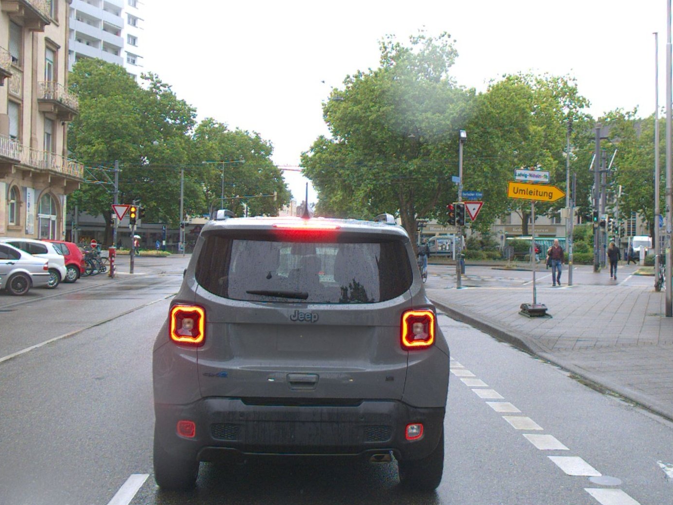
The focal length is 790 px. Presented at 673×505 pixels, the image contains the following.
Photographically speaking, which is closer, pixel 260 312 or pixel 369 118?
pixel 260 312

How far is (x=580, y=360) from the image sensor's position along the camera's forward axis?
35.7ft

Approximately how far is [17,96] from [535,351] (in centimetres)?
3301

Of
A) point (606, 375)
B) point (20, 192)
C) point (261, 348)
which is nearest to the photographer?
point (261, 348)

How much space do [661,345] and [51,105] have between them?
36.3 metres

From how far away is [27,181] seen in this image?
39.5 metres

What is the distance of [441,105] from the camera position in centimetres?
7184

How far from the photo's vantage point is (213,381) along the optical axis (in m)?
4.31

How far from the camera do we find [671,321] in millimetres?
14553

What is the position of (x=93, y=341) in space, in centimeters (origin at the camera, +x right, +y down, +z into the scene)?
(-386, 135, 1261)

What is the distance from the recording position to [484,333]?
1451 centimetres

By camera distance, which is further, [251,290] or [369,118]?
[369,118]

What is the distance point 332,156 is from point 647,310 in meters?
58.7

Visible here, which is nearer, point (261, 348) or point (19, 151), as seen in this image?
point (261, 348)

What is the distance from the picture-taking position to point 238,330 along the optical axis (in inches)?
173

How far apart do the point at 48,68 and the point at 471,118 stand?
3816cm

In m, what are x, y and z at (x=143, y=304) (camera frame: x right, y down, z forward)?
(-4.95, 1.26, 20.31)

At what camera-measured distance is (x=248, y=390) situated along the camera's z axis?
4.29m

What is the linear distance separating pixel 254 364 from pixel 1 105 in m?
35.9

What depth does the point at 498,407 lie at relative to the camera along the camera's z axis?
7617 millimetres

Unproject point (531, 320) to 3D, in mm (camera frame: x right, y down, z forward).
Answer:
(3825, 1276, 15434)

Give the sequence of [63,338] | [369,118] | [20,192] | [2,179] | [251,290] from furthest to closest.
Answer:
[369,118] → [20,192] → [2,179] → [63,338] → [251,290]

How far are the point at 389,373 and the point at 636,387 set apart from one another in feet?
17.8
